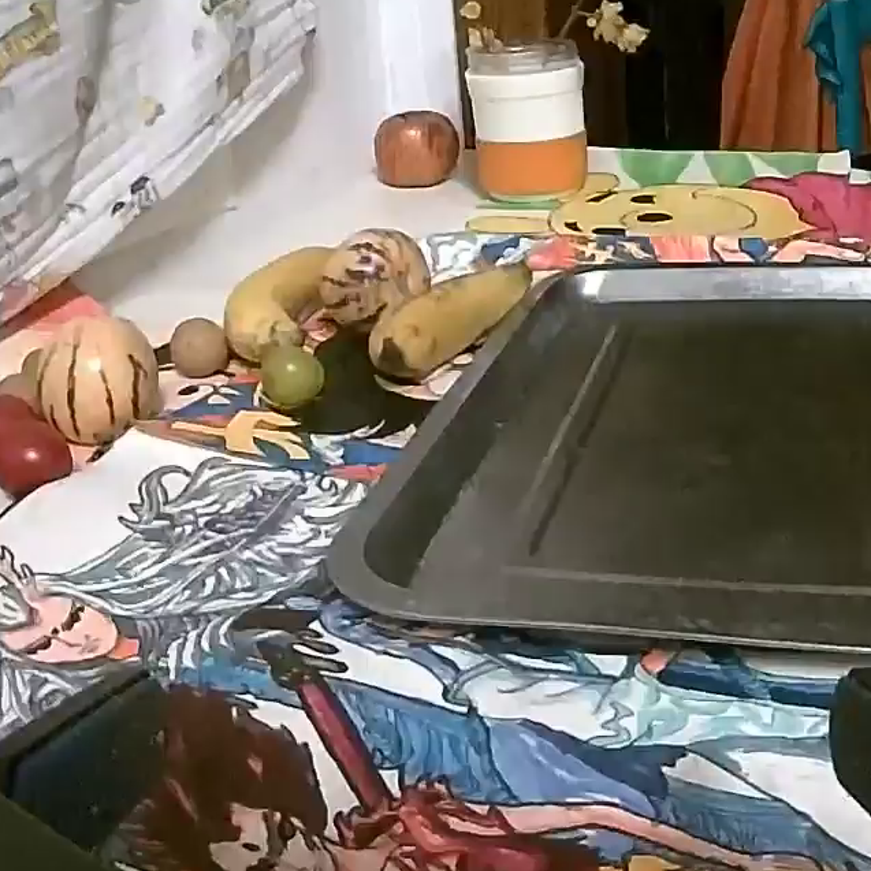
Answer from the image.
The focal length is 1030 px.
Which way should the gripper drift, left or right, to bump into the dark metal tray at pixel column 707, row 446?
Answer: Right.
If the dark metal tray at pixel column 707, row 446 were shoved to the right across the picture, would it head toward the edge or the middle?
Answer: The edge.
